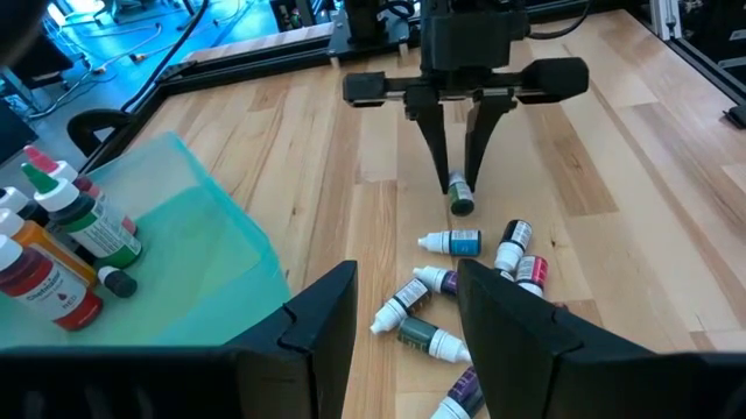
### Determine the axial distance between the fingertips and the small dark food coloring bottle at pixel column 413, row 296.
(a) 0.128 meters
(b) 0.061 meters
a

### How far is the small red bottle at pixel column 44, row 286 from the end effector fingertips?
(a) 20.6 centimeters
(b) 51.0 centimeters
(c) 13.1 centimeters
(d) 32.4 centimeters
d

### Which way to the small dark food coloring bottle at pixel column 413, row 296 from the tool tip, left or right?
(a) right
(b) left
a

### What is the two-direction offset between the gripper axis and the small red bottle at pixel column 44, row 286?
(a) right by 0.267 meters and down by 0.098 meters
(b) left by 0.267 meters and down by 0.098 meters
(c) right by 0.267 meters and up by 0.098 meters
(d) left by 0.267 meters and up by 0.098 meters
b

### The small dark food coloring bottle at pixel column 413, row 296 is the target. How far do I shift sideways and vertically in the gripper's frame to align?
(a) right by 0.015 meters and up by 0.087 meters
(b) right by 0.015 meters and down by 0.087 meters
b

